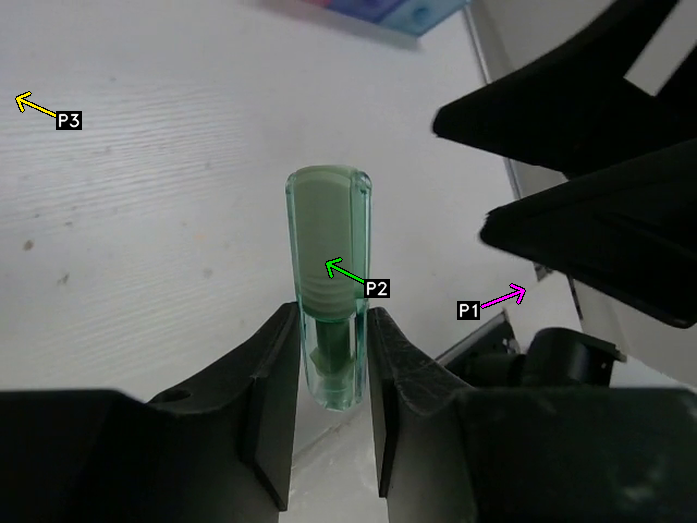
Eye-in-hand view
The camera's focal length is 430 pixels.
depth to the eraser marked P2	13.1 centimetres
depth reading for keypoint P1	58.7 centimetres
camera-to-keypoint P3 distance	25.3 centimetres
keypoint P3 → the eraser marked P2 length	25.0 centimetres
